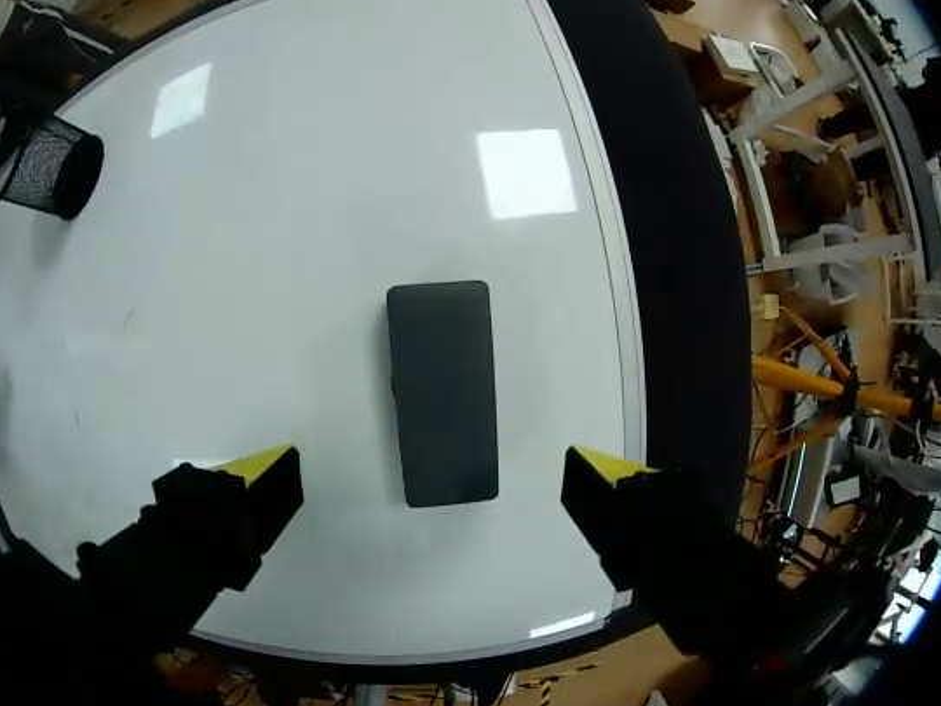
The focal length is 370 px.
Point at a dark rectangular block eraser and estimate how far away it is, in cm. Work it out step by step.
Location: (440, 321)
Opposite edges: (395, 397), (494, 390)
Span in the image = sqrt((494 - 395)^2 + (397 - 390)^2) = 99 px
Physical span ≈ 4.5 cm
Depth = focal length * physical span / span in the image = 370 * 4.5 / 99 = 16.8 cm
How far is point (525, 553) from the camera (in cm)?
20.5
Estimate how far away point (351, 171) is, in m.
0.203
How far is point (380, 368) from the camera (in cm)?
20.4
